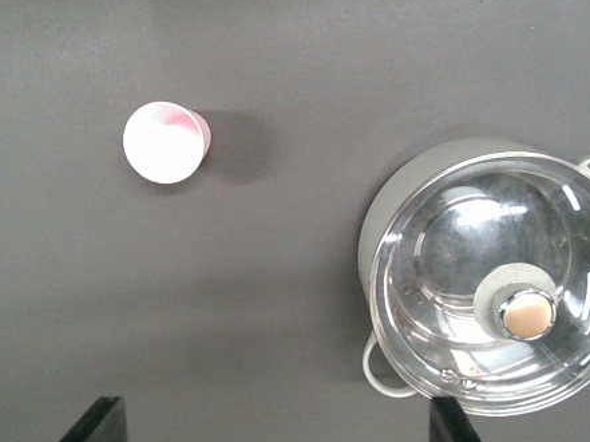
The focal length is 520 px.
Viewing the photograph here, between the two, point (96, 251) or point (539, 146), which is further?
point (96, 251)

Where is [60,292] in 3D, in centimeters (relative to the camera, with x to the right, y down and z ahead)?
(-27.9, 8.5, 61.6)

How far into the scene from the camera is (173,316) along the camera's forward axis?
616 millimetres

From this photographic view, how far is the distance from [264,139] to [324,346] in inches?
9.90

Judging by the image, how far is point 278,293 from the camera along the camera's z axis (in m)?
0.603

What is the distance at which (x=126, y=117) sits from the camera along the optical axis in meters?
0.569

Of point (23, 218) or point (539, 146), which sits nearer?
point (539, 146)

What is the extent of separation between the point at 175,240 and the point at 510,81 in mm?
404

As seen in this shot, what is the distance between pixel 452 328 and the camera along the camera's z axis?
1.738 feet

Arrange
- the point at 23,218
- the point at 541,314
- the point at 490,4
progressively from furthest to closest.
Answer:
the point at 23,218 > the point at 490,4 > the point at 541,314

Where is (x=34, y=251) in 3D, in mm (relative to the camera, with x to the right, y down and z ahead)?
(-305, 35, 607)

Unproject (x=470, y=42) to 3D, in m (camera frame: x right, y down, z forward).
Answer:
(0.181, -0.185, 0.535)

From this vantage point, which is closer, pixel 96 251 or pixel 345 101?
pixel 345 101

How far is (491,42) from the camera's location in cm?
53.3

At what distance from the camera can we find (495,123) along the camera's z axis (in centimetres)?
55.0

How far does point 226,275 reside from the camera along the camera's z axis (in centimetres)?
60.2

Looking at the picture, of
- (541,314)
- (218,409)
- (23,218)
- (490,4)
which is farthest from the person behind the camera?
(218,409)

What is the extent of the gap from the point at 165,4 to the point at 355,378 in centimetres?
47.1

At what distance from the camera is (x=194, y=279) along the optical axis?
0.605 m

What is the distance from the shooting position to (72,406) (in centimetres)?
64.8

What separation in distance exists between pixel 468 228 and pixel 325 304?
0.602 feet

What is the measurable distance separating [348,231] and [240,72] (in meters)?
0.208

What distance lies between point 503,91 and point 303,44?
21.7 cm
